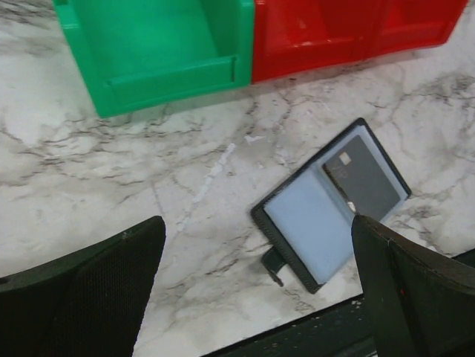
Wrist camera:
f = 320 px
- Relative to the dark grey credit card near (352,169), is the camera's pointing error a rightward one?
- No
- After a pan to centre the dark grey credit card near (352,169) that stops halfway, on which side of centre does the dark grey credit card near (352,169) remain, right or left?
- Right
